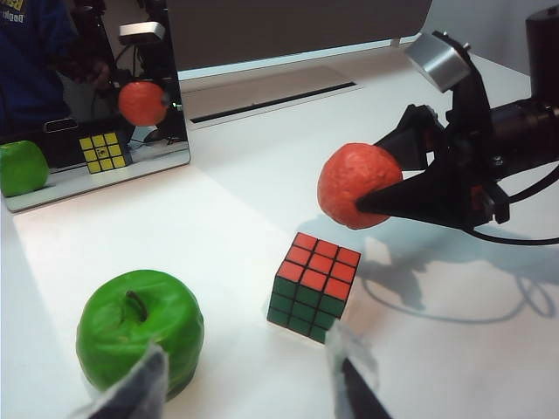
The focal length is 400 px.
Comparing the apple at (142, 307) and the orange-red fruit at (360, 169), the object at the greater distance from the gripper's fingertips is the orange-red fruit.
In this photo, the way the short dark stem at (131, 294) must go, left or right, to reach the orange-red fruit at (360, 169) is right.
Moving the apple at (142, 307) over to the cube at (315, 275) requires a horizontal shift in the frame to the right.
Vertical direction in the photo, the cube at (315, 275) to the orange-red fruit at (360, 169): up.
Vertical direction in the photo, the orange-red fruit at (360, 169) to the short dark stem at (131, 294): down.
